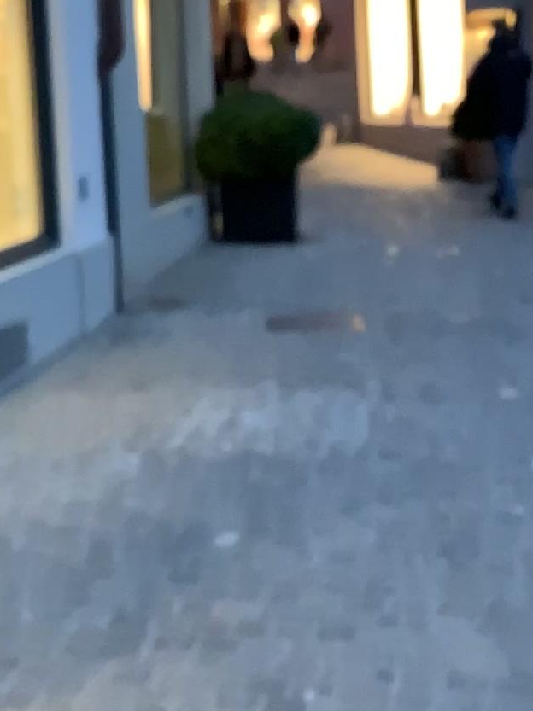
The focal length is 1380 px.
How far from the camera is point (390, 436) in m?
4.85

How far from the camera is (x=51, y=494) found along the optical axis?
4.27 metres

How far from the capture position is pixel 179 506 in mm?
4138

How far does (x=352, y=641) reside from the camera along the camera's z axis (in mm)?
3183

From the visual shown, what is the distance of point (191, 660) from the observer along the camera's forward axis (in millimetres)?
3098
